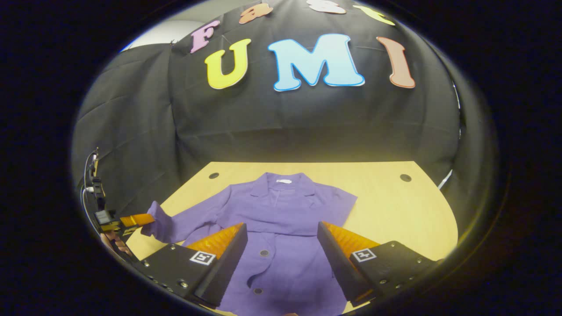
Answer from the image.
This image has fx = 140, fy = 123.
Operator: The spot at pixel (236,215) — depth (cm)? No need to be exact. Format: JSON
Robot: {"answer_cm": 38}
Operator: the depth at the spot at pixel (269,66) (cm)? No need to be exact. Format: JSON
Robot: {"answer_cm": 47}
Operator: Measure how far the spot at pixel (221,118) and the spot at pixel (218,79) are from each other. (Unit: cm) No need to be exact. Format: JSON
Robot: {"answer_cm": 24}
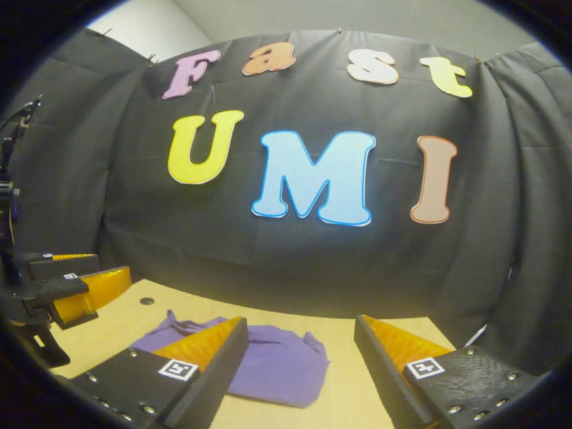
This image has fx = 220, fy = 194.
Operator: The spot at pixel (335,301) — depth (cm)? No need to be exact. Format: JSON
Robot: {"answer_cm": 62}
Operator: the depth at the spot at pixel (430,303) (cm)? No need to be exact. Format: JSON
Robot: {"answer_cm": 56}
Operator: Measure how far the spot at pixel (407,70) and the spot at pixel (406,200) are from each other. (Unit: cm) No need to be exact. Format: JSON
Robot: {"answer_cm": 58}
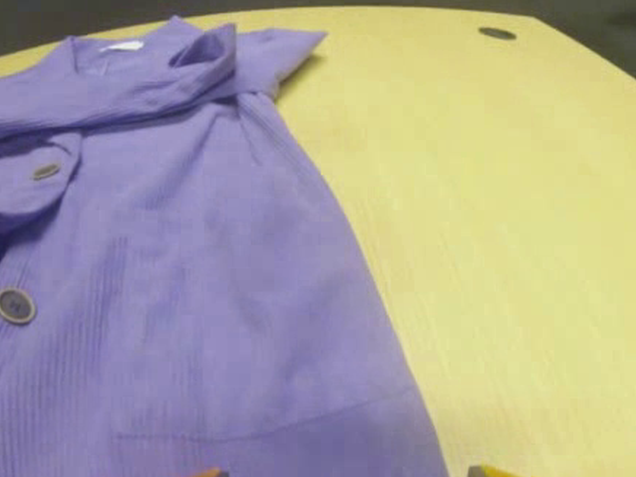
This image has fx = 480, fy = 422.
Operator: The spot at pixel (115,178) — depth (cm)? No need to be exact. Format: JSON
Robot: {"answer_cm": 28}
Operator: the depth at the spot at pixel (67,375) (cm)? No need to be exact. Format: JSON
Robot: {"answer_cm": 17}
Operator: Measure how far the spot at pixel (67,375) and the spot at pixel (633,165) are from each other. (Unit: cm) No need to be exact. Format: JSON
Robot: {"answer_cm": 41}
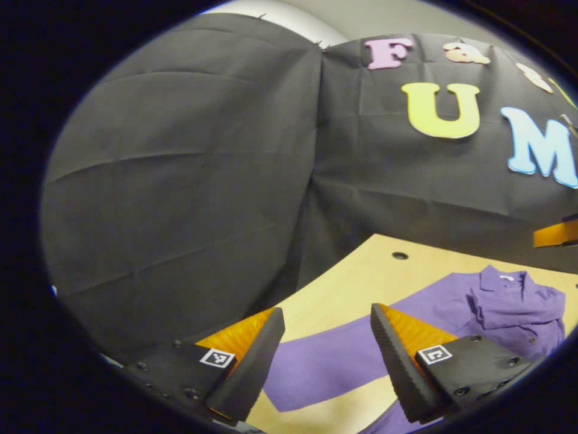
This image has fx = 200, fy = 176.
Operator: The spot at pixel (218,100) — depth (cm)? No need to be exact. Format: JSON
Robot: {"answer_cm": 66}
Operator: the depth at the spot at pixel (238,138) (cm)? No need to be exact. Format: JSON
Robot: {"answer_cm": 78}
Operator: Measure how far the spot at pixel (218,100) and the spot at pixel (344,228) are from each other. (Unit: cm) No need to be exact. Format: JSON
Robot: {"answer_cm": 94}
